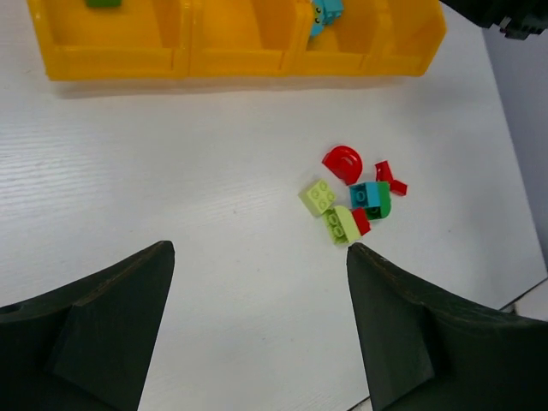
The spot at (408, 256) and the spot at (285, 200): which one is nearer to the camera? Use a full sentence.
Of the spot at (408, 256) and the spot at (285, 200), the shallower in depth is the spot at (285, 200).
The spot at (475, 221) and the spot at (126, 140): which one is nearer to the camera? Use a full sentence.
Of the spot at (475, 221) and the spot at (126, 140), the shallower in depth is the spot at (126, 140).
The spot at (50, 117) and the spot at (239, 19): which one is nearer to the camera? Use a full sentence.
Of the spot at (50, 117) and the spot at (239, 19), the shallower in depth is the spot at (50, 117).
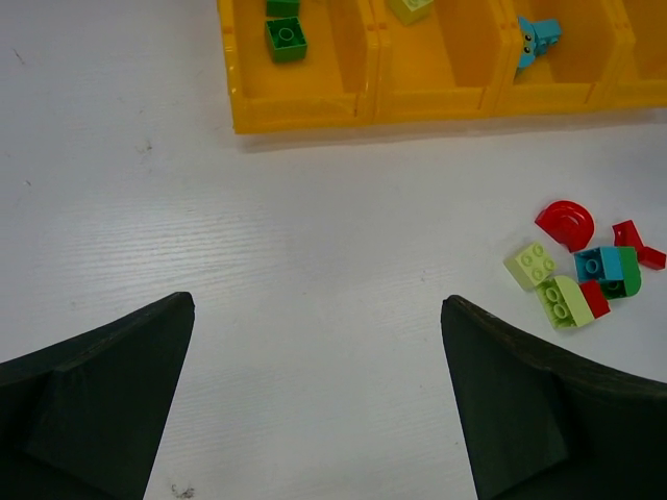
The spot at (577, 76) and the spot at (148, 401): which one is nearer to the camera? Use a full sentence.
Of the spot at (577, 76) and the spot at (148, 401), the shallower in depth is the spot at (148, 401).
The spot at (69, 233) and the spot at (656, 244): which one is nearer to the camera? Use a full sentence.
Of the spot at (69, 233) and the spot at (656, 244), the shallower in depth is the spot at (69, 233).
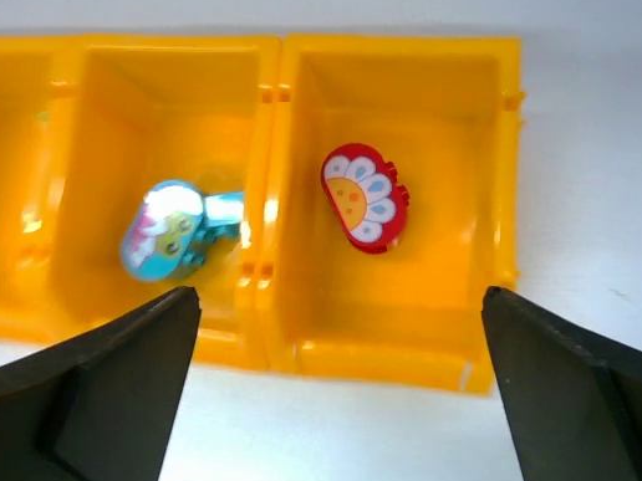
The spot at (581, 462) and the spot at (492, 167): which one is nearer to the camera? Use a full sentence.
Of the spot at (581, 462) and the spot at (492, 167), the shallower in depth is the spot at (581, 462).
